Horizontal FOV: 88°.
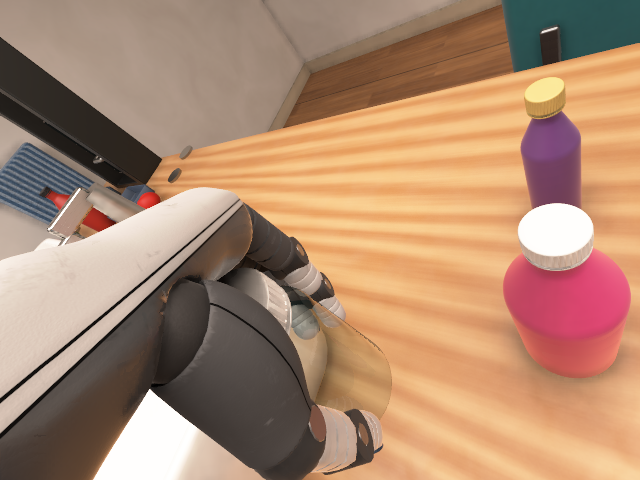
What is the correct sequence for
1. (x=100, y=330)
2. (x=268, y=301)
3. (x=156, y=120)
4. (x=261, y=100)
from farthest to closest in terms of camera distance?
(x=261, y=100), (x=156, y=120), (x=268, y=301), (x=100, y=330)

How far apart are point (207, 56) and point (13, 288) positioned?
2.663 metres

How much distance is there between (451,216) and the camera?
1.433 ft

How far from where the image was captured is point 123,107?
1910 millimetres

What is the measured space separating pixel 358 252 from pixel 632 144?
335mm

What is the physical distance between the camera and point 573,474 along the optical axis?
0.856ft

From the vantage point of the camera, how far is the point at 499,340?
33.5 centimetres

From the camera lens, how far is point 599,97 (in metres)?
0.405

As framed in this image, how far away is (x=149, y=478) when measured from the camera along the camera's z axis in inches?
18.42

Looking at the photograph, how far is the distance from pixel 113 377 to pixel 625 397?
36.3cm

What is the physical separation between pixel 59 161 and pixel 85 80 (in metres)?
0.480

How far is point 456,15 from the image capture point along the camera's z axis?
218.1cm

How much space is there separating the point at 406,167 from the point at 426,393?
13.00 inches

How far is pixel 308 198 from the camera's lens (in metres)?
0.627

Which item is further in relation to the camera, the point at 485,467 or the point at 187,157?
the point at 187,157

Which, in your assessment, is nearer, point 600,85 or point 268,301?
point 268,301

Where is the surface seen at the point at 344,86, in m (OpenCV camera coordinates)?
(0.192, -1.206, 2.598)

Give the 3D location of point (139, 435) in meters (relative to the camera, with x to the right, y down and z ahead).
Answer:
(-0.286, 0.309, 0.523)

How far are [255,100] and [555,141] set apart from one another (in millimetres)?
2658

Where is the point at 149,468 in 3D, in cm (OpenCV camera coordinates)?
(-24.6, 33.0, 47.7)

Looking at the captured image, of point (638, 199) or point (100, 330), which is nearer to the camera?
point (100, 330)

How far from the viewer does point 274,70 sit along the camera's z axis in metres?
2.751

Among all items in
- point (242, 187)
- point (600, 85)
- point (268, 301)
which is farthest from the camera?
point (242, 187)
